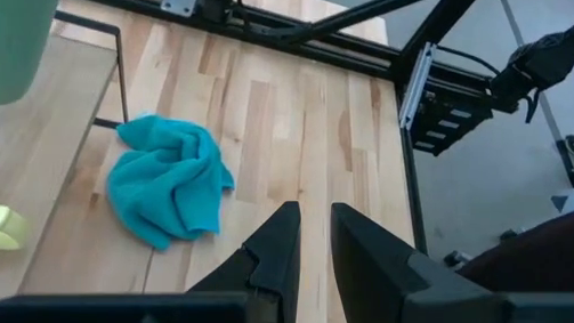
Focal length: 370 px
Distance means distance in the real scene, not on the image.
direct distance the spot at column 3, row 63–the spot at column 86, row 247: 23 centimetres
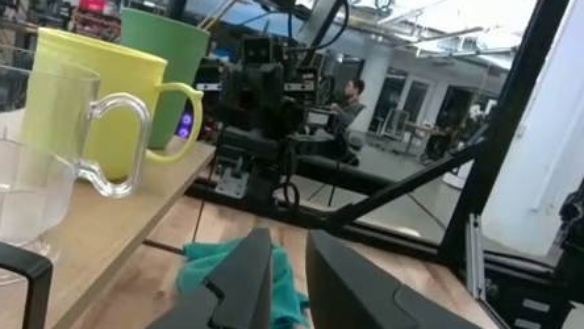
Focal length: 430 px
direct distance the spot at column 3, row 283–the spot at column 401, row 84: 510 centimetres
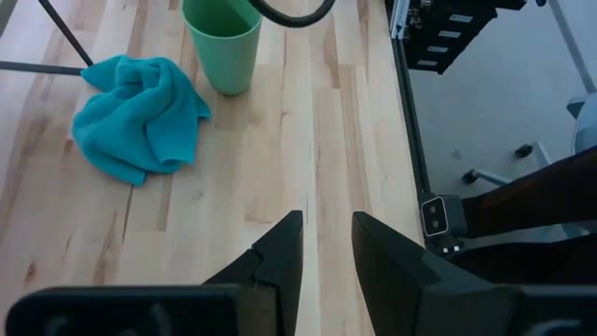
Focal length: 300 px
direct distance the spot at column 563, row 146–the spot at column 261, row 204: 191 centimetres
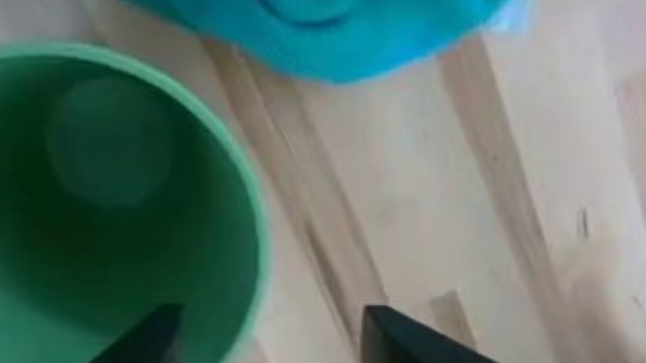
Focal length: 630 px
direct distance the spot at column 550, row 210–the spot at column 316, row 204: 10 centimetres
